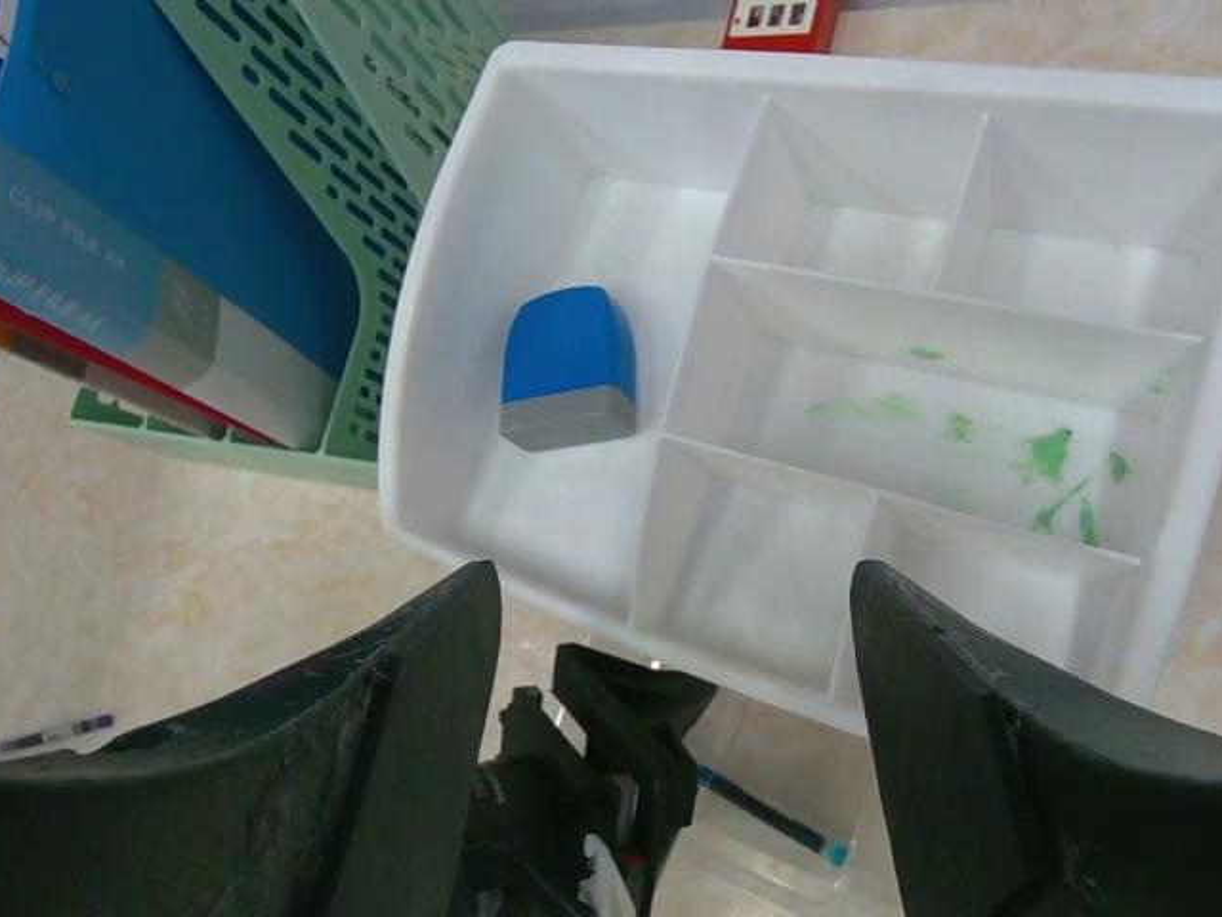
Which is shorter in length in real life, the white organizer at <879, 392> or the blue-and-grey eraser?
The blue-and-grey eraser
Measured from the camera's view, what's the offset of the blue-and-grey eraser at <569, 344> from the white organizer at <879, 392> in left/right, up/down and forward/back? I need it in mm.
Left: 100 millimetres / up: 18 millimetres / forward: 21 millimetres
